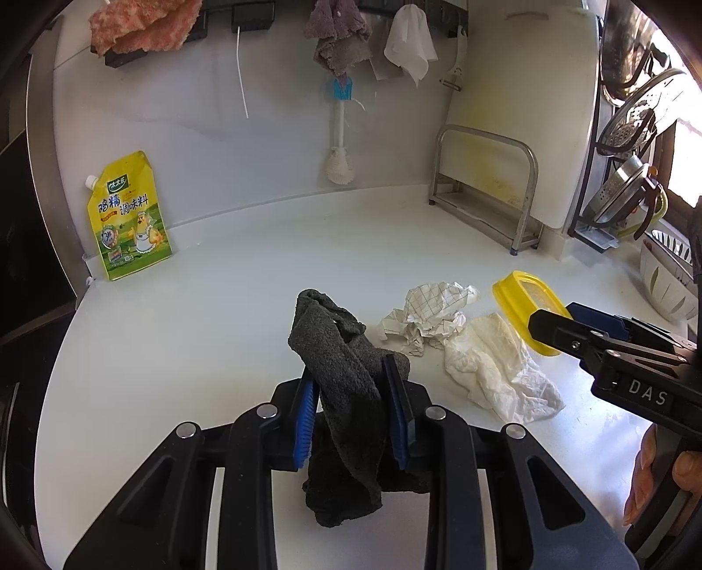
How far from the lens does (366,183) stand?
17.59 inches

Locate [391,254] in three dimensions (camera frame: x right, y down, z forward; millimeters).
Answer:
(52, -51, 346)

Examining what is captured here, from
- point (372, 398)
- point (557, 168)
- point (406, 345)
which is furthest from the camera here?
point (557, 168)

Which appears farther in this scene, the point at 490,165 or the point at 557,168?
the point at 490,165

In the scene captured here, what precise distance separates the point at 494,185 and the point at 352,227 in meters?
0.24

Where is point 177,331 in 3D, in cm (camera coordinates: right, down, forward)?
(-17.8, 3.8, 23.2)

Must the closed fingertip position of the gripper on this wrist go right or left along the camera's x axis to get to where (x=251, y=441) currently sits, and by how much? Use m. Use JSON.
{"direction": "left", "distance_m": 0.027}

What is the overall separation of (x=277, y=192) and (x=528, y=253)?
41.7 centimetres

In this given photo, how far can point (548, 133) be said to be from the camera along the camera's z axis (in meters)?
0.24

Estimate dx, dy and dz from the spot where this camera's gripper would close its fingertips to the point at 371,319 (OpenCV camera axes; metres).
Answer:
(0.019, -0.011, 0.121)

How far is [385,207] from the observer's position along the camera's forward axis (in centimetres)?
47.8

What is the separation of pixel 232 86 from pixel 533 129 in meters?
0.43

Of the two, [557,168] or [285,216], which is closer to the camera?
[557,168]

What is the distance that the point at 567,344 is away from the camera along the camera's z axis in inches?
4.34

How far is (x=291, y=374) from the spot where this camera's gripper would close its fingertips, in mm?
90

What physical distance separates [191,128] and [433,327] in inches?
15.75

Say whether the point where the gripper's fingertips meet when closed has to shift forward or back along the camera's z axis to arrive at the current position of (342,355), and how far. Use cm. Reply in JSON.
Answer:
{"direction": "back", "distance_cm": 2.9}

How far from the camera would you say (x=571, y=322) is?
0.370ft

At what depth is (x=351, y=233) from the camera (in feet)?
1.29

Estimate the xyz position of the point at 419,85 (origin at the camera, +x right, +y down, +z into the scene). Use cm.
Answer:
(11.6, -35.6, 34.8)

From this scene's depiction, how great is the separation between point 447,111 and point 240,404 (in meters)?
0.55

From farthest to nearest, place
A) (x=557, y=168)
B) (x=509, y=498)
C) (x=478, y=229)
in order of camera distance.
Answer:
(x=478, y=229), (x=557, y=168), (x=509, y=498)

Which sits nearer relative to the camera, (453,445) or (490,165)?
(453,445)

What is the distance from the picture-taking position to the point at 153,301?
268mm

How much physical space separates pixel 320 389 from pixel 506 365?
161mm

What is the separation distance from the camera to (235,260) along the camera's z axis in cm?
33.7

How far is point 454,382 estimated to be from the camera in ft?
0.64
